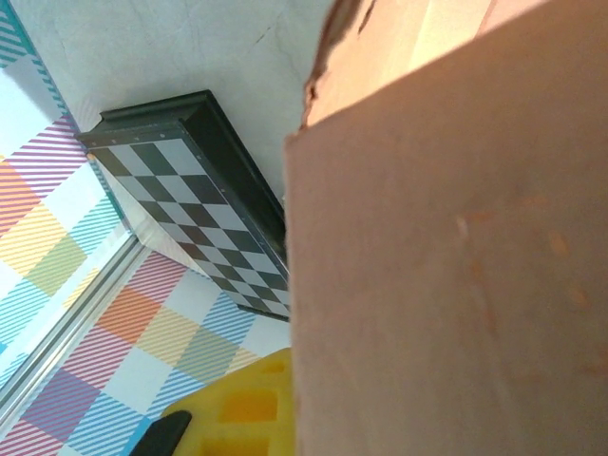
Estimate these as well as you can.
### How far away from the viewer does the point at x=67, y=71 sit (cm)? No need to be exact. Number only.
38

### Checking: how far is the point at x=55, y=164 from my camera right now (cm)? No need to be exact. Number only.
51

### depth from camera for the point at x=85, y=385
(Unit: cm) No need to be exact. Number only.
64

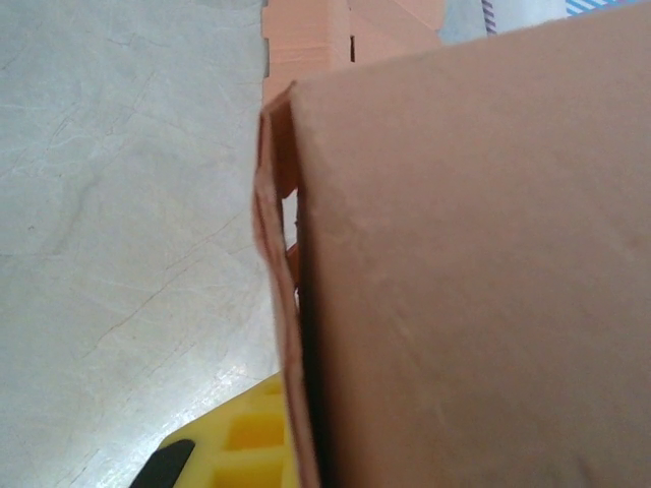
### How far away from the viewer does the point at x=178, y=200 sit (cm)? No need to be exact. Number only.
22

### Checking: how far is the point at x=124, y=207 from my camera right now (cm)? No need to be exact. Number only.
20

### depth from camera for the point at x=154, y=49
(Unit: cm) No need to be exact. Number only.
21

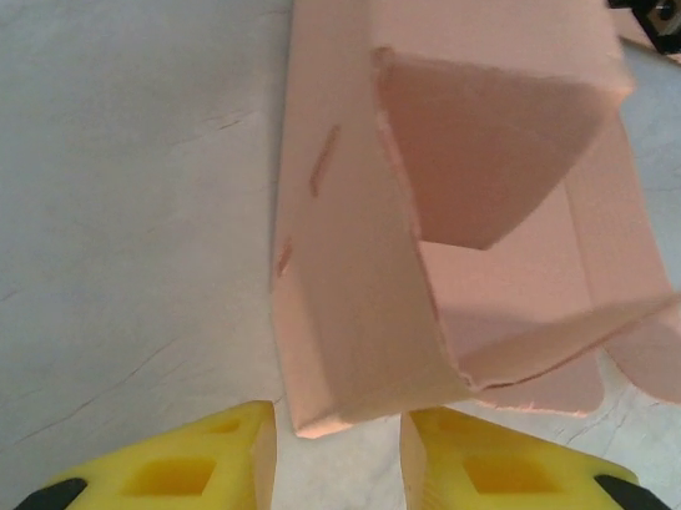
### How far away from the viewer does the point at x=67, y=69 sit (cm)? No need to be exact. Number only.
16

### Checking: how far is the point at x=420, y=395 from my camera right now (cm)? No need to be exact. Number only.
7

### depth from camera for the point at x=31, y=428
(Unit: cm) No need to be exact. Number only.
12

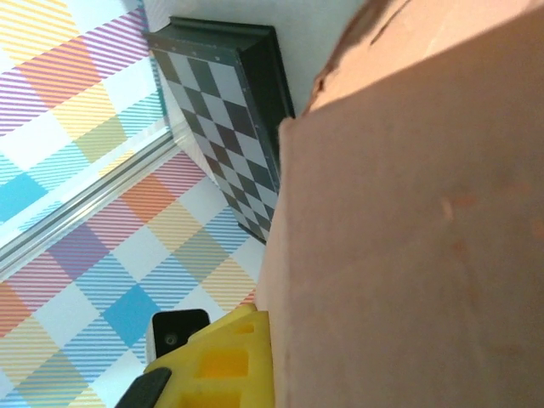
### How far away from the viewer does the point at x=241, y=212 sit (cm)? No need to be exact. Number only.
55

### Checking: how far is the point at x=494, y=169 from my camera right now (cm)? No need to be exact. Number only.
5

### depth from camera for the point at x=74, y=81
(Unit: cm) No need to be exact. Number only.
48

